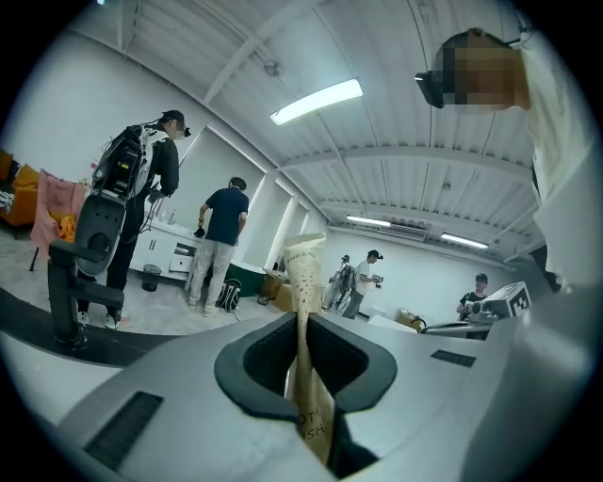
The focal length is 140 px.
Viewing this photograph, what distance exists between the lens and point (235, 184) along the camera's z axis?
65.66 inches

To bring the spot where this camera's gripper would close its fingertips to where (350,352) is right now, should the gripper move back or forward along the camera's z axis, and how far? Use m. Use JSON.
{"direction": "back", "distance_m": 0.040}

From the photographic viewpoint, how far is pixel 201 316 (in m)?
1.362

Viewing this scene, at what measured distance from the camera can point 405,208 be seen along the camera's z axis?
280.8cm

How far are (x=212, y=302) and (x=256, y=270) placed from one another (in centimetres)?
124.7

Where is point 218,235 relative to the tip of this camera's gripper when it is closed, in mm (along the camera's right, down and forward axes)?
(-931, -106, 1331)

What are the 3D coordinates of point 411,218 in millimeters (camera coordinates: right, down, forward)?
(2484, -495, 2754)

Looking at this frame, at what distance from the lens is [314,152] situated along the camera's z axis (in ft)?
7.852

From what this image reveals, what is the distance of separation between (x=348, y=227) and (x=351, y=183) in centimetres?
240.0

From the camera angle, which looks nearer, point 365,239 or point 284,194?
point 284,194

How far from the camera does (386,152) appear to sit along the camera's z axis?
1617 mm

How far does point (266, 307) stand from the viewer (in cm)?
244.1

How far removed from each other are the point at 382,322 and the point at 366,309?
8.095 feet

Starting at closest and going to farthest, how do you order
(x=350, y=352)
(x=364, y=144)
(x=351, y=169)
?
(x=350, y=352) → (x=364, y=144) → (x=351, y=169)

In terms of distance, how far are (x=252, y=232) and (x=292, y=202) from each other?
1.433 metres

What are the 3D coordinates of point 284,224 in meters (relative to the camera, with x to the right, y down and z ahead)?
(-0.475, -0.432, 3.773)

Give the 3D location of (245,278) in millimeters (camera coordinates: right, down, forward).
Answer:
(-975, 653, 2327)

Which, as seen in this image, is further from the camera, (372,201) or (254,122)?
(372,201)

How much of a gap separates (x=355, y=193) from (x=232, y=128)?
288.6 cm

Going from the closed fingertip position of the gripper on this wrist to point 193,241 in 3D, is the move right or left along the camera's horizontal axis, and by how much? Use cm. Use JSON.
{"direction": "left", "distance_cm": 151.3}

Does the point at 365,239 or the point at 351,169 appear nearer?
the point at 351,169

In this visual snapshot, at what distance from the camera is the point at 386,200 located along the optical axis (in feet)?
9.586

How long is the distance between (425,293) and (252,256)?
487.3 cm

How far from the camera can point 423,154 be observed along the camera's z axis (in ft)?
4.305

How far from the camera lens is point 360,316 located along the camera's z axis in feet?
12.594

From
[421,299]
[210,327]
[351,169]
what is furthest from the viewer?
[421,299]

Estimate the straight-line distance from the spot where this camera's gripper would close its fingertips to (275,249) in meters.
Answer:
3.680
